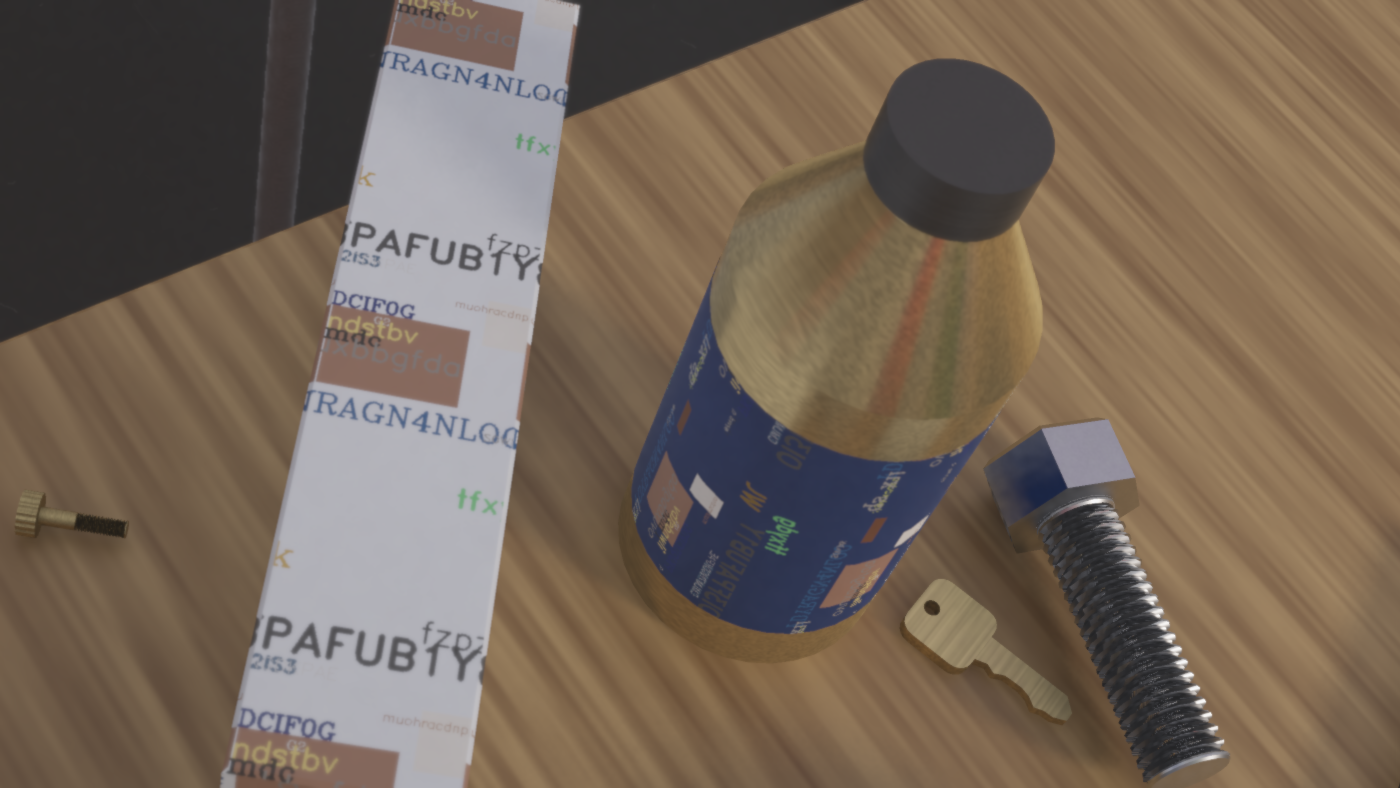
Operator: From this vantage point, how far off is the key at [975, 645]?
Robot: 429 mm.
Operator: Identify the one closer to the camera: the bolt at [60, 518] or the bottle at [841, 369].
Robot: The bottle.
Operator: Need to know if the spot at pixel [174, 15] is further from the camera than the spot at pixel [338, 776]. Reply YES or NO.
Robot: YES.
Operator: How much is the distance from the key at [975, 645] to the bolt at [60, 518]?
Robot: 202 mm.
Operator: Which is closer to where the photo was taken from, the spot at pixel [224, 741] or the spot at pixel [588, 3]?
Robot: The spot at pixel [224, 741].
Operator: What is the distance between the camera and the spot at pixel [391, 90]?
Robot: 365 mm.
